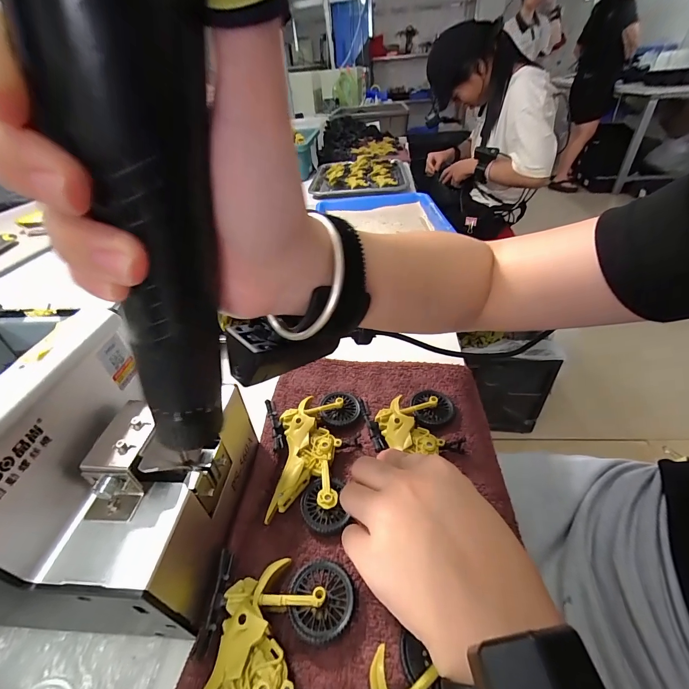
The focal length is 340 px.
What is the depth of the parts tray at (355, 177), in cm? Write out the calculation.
Opposite edges: (309, 187), (413, 178)
Real span ≈ 29.5 cm
Apparent span = sqrt((413 - 309)^2 + (187 - 178)^2) = 104 px
Distance = focal length * real span / apparent span = 340 * 29.5 / 104 = 96.4 cm
